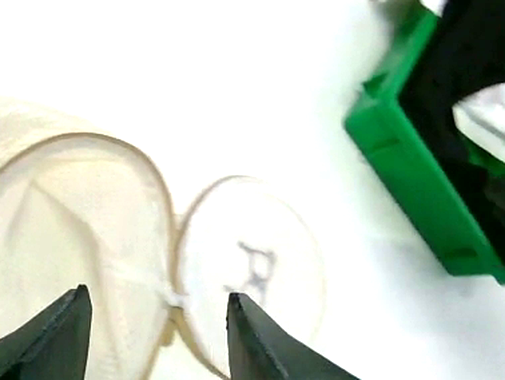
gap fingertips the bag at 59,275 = 18 centimetres
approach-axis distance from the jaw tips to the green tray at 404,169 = 28 centimetres
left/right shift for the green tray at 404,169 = right: 21 centimetres
